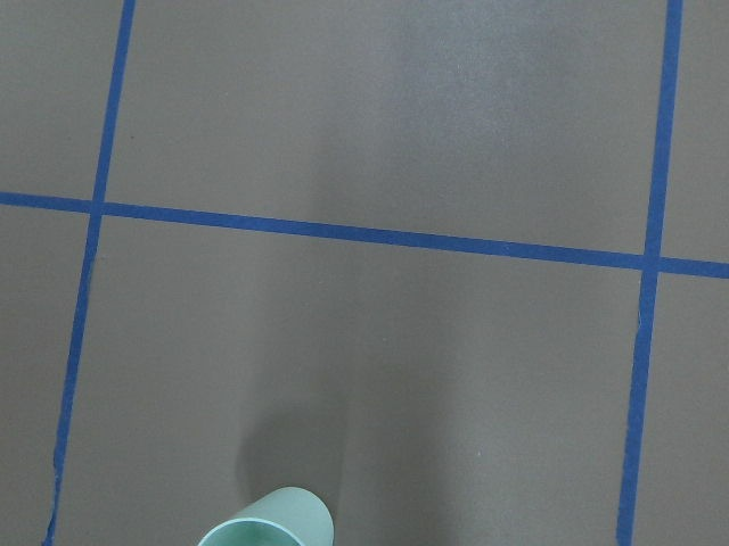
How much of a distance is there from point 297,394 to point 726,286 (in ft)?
0.980

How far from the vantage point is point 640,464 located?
13.59 inches

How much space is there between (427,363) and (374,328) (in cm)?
4.5

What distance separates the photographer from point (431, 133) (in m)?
0.376

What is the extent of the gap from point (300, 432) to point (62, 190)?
10.46 inches

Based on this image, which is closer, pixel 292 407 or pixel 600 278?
pixel 600 278

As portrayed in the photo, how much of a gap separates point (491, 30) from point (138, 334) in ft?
1.126

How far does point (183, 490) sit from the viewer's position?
0.385m

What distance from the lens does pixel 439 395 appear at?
36.5 cm

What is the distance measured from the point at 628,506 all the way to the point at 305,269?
270 millimetres

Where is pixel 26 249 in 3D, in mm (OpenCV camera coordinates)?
(-267, -17, 414)

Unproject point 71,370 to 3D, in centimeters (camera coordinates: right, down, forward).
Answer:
(-22.5, 7.6, 40.3)

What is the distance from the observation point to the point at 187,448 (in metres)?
0.387

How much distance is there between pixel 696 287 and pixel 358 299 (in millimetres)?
226

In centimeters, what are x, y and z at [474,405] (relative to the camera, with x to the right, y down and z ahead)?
(7.5, 9.3, 36.1)

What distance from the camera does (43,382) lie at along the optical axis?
0.405 m

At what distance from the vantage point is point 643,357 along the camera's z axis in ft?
1.145

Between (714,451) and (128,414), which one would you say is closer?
(714,451)

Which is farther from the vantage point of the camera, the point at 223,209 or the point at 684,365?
the point at 223,209

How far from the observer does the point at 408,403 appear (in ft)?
1.205

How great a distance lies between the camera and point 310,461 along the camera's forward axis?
37.4 centimetres
